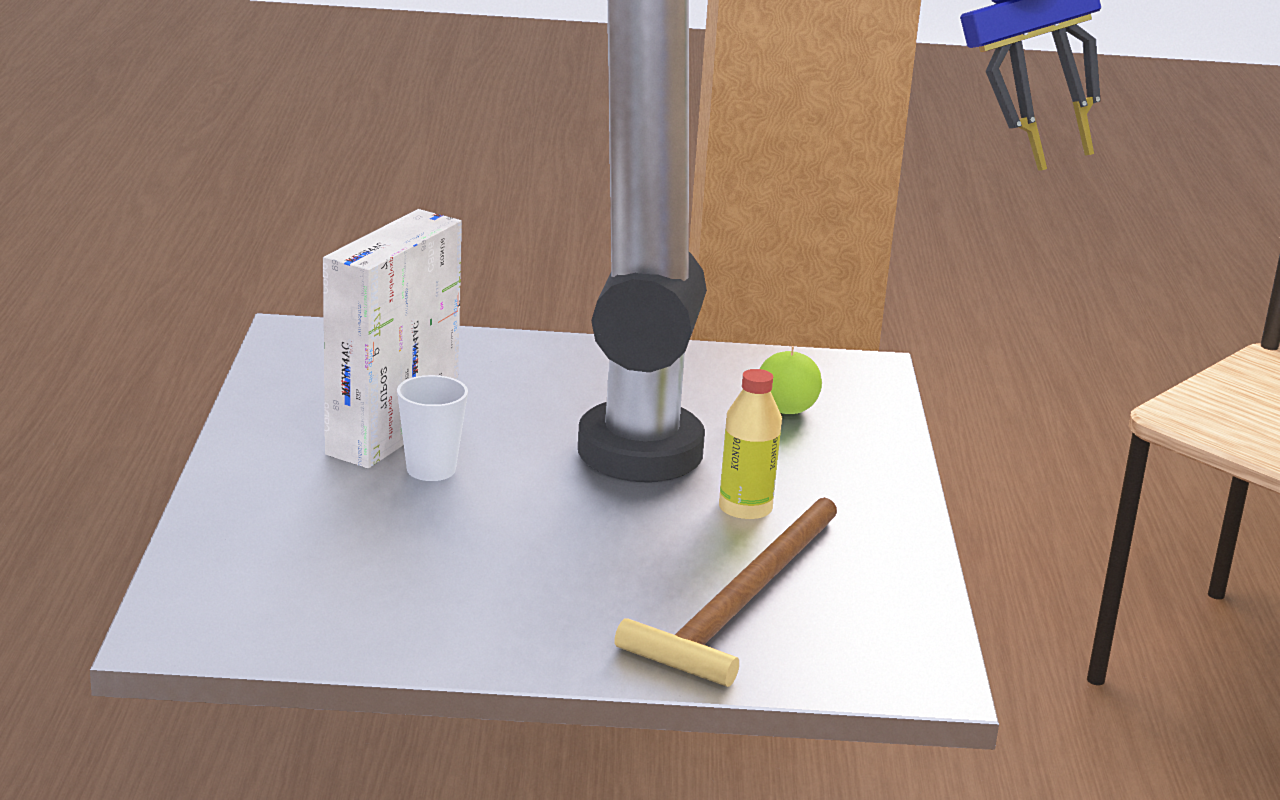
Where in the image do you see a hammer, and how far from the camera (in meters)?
[724, 606], 1.838 meters

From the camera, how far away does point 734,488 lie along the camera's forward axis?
2.023m

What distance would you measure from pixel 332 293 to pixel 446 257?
0.144 meters

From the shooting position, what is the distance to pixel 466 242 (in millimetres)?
4656

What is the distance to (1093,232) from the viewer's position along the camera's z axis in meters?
4.955

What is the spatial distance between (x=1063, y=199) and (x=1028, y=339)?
0.918 meters

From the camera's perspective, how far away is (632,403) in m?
2.078

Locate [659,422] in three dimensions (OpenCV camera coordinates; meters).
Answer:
(0.020, 0.023, 2.089)

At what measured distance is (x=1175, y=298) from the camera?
4607 millimetres

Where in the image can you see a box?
(387,328)

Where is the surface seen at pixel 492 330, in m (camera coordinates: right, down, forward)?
(-0.173, -0.082, 2.403)

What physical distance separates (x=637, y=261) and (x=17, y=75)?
398.9 cm

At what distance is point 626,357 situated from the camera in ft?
6.688

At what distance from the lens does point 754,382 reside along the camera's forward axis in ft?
6.499

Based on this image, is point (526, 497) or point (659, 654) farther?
point (526, 497)

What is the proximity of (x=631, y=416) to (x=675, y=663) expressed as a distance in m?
0.378

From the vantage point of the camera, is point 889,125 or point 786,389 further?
point 889,125

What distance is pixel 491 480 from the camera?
207.3 centimetres

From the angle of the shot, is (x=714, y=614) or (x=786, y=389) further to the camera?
(x=786, y=389)
